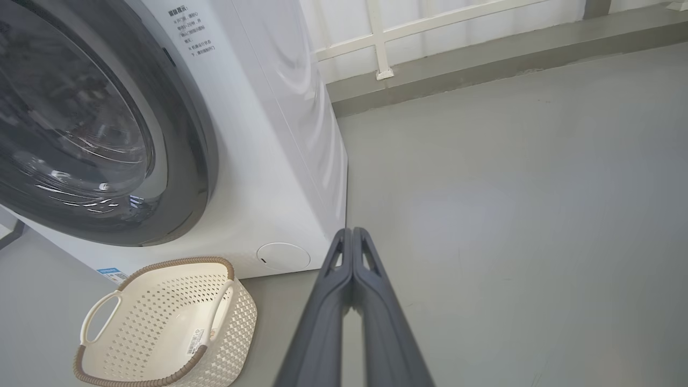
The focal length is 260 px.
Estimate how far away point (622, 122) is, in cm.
63.7
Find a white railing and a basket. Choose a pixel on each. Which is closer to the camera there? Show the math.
White railing: at (443, 19), depth ≈ 96.0 cm
Basket: at (173, 339), depth ≈ 56.0 cm
Depths: 56.0 < 96.0
Closer to the camera: basket
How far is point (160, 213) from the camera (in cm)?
40.4
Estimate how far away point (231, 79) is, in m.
0.295
